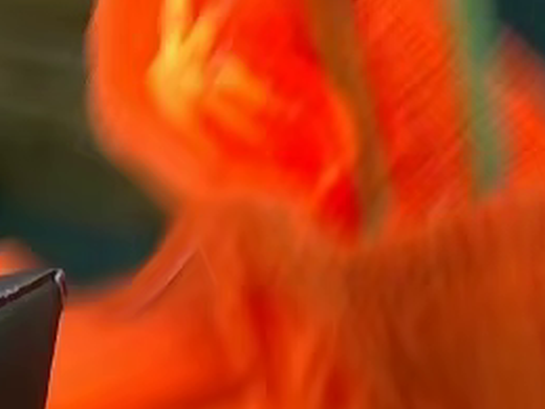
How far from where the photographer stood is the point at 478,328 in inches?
3.46

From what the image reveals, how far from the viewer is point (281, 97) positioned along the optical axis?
12.7cm

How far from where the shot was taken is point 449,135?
0.320 ft

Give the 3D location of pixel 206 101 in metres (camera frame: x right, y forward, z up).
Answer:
(-0.011, 0.133, 0.016)

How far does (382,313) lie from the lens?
88 millimetres

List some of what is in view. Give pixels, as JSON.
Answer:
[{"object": "hanger", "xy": [458, 1]}]

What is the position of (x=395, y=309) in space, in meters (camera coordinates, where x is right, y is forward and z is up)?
(0.013, 0.088, -0.011)

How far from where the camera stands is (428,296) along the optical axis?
8.7 cm

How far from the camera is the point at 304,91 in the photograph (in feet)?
0.405

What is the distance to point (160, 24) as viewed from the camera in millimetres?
141

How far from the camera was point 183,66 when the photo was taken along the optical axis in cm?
13.6
